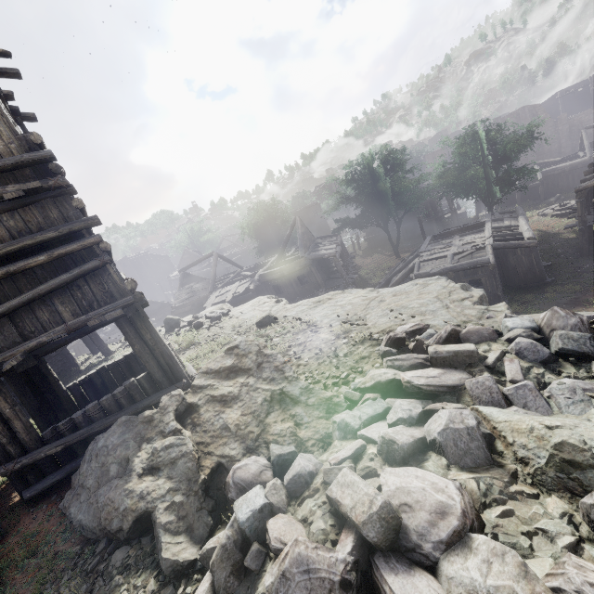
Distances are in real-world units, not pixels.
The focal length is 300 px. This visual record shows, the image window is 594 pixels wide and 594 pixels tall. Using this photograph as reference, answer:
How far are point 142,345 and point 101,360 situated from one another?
37.3 feet

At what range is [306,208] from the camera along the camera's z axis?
4641 cm

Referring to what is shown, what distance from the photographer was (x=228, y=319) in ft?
45.7

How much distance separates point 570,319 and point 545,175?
4477cm

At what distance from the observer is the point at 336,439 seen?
408 cm

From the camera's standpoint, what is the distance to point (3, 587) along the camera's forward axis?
14.5 ft

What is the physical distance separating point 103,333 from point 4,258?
3393 cm

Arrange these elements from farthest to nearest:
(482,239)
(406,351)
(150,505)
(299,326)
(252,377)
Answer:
(482,239) > (299,326) > (406,351) > (252,377) > (150,505)

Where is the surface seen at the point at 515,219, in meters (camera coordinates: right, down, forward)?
(17.09, -6.06, 23.22)

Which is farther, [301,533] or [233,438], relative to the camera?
[233,438]

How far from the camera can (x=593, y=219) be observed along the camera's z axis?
19.9 metres

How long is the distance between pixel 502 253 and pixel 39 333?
75.8 feet

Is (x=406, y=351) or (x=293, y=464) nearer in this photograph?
(x=293, y=464)

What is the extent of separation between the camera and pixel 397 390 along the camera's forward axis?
462cm

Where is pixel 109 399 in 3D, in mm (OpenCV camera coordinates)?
(-4260, 2336, 6766)

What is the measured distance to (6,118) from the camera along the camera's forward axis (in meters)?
5.96

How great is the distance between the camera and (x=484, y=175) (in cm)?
2867

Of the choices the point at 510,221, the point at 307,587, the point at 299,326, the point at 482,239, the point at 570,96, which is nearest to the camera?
the point at 307,587

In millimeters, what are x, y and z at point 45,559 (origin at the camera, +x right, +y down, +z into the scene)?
(-3754, 3921, 4441)

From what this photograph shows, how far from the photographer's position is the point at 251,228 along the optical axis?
131ft

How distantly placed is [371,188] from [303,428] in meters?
34.0

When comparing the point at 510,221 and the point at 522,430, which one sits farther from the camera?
the point at 510,221

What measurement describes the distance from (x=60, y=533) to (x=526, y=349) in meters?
7.91
